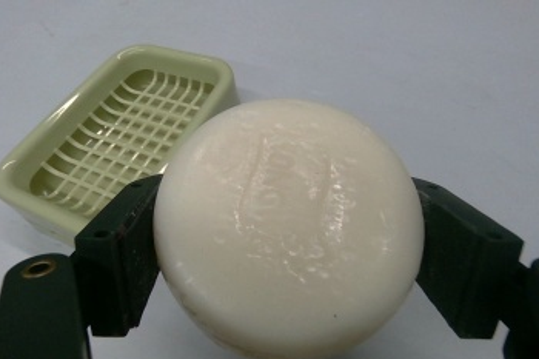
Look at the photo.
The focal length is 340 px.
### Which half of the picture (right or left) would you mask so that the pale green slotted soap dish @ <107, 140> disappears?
left

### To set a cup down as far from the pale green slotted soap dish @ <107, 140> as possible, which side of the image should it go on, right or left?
right

